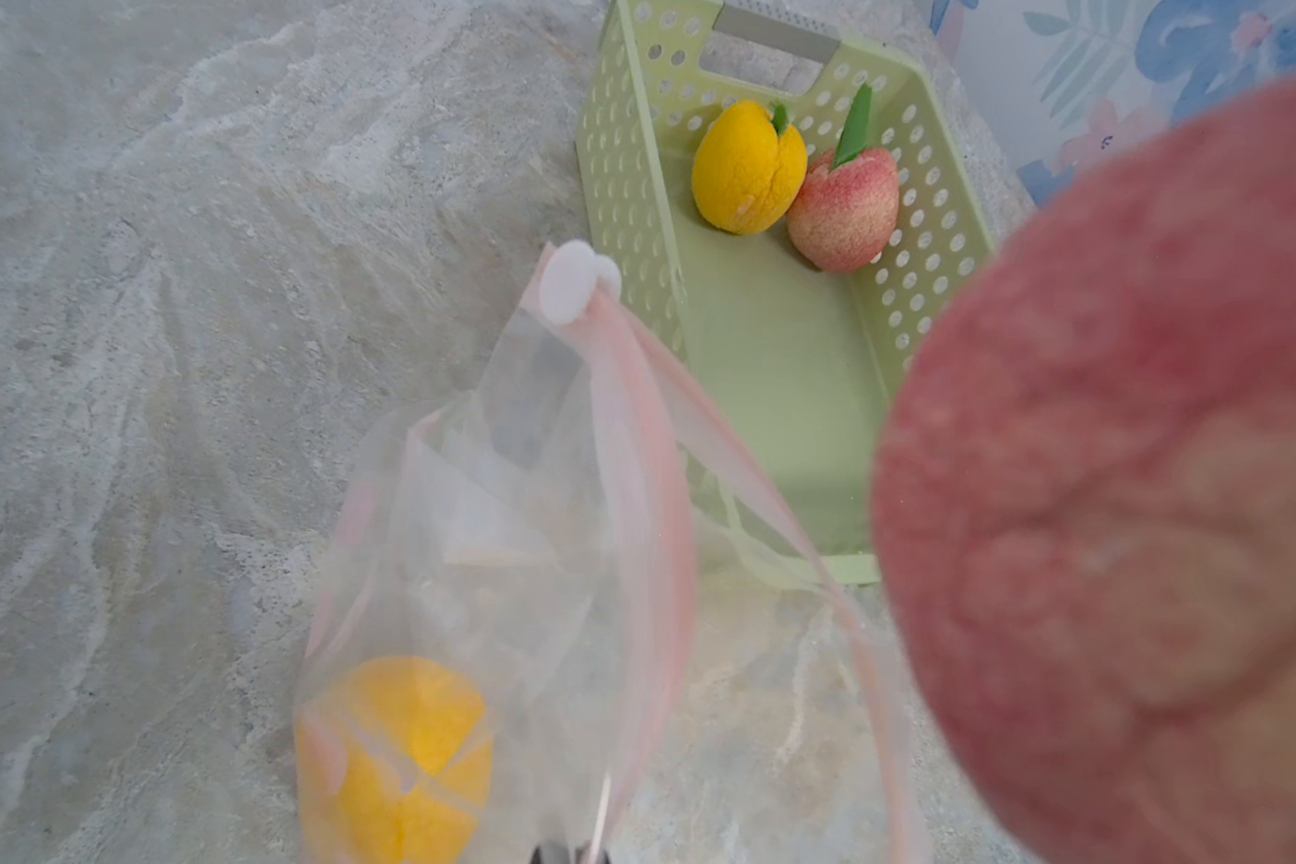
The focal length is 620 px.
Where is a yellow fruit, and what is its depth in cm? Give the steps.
Location: (747, 174)
Opposite edges: (700, 144), (798, 189)
Span in pixels = √((798 − 700)² + (189 − 144)²) = 108 px
Actual span ≈ 6.1 cm
Distance = focal length × actual span ÷ span in pixels = 620 × 6.1 ÷ 108 = 35.0 cm
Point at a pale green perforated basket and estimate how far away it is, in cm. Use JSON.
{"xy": [797, 343], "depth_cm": 38.4}
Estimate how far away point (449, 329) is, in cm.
30.3
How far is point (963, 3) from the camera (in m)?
0.592
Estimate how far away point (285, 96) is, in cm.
31.1
